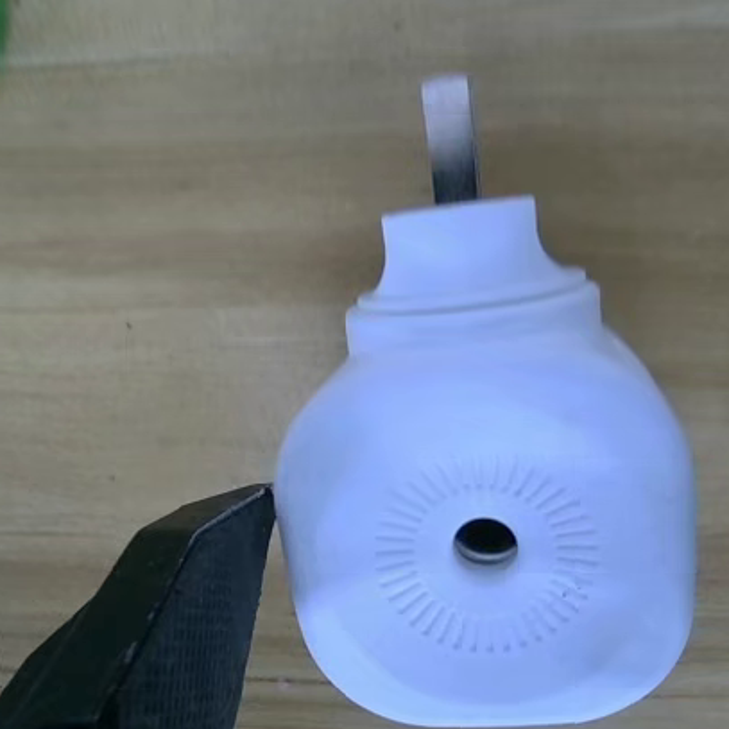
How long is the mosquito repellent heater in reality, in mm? 71 millimeters
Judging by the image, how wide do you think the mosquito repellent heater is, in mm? 47 millimeters
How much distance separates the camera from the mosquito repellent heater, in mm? 96 millimeters
